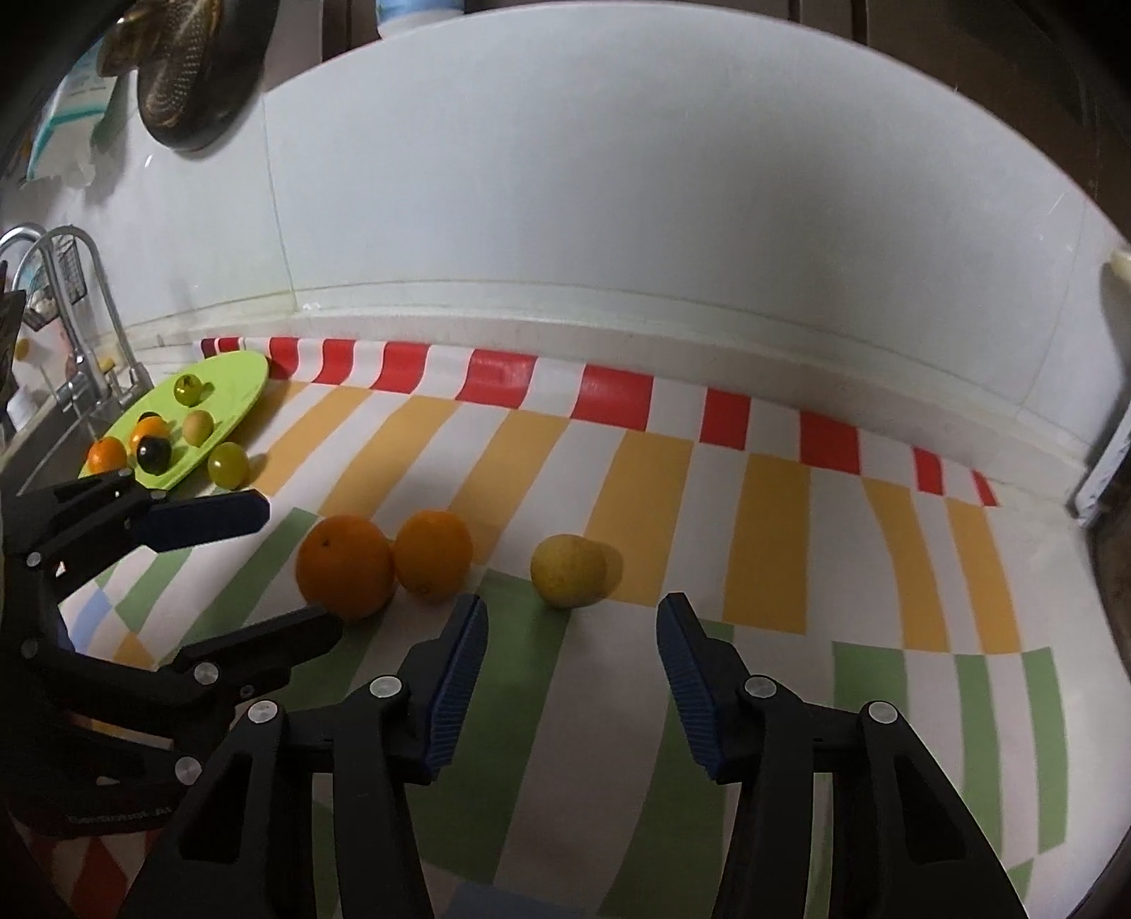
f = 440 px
I'd like to know the distance between the green plate at column 233, row 395 and the green grape at column 227, row 464.
Answer:
That's roughly 12.1 centimeters.
Please tell me whether the green plate or the smaller orange is farther from the camera.
Answer:
The green plate sits farther back.
I want to know how far the smaller orange at column 432, row 553 is from the yellow lemon at column 567, row 569.
Answer:
The distance is about 5.0 centimeters.
Tell me if the yellow lemon would slide into a 4.1 centimeters opening without touching the sides.
Answer:
yes
Do you think the green grape or the yellow lemon is closer to the camera?
Answer:
I'd say the yellow lemon.
